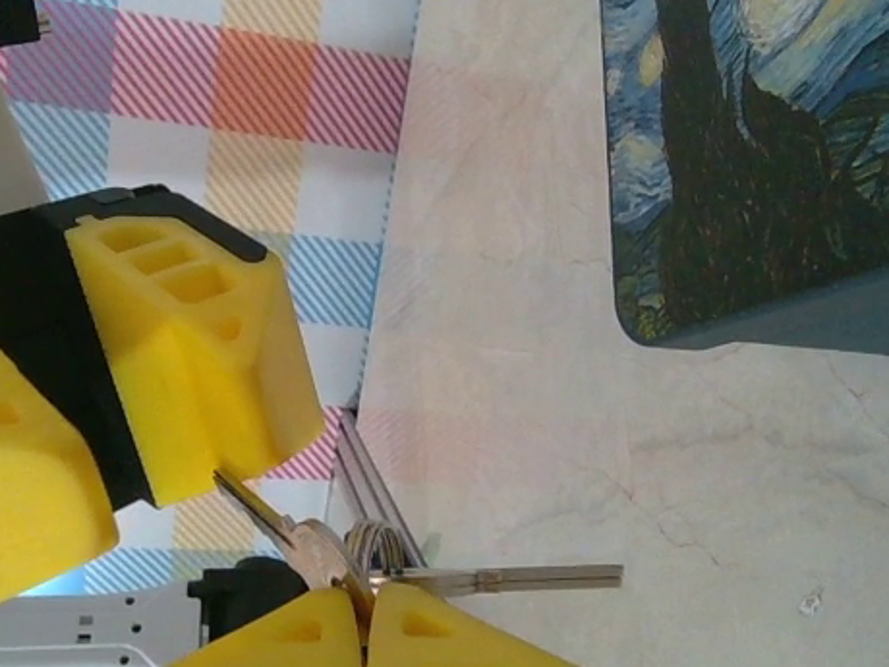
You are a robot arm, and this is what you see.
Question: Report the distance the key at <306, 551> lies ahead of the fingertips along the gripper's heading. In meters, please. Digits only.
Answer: 0.012

